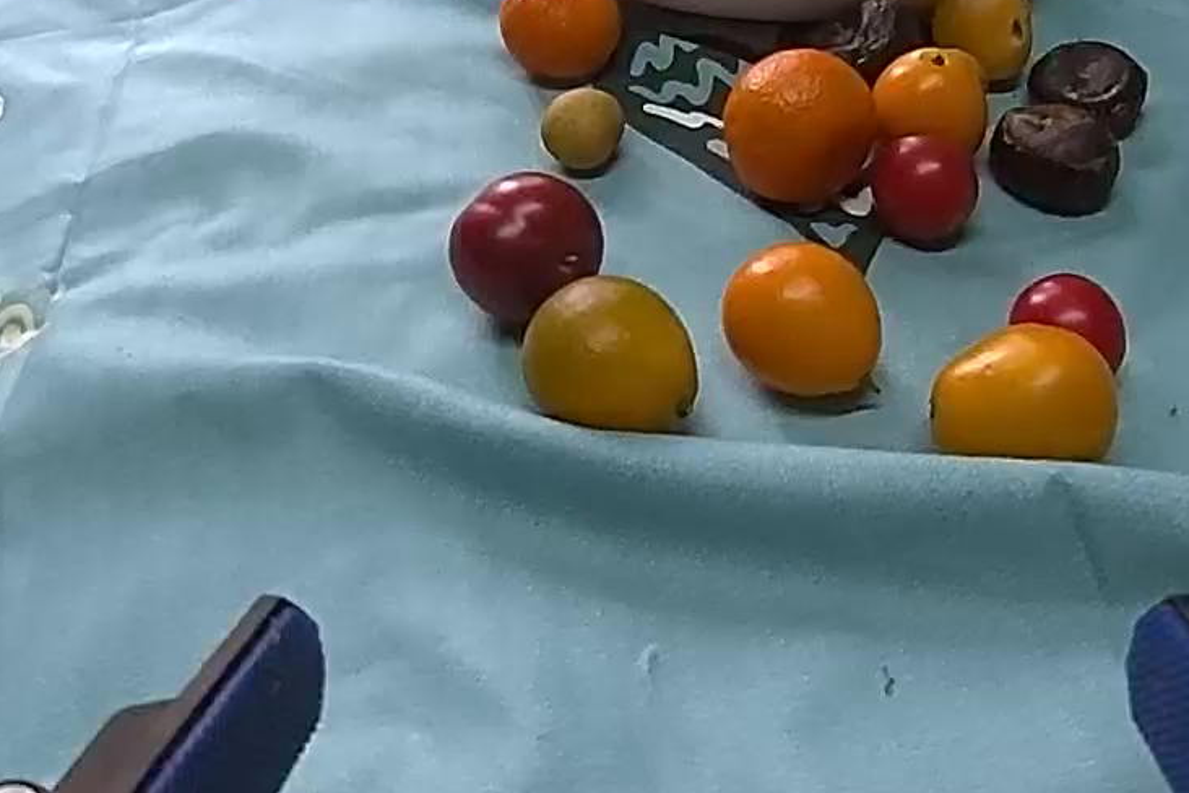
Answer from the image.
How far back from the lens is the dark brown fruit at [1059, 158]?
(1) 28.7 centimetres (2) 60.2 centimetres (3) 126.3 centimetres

1

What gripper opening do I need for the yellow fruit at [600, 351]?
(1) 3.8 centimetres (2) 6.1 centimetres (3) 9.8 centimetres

1

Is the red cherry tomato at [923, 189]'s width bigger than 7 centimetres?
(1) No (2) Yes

1

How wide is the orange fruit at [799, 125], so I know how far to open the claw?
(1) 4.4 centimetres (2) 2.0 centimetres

1

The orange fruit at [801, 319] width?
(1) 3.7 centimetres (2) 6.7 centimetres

1

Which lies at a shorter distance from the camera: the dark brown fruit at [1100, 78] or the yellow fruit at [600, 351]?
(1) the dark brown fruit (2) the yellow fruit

2

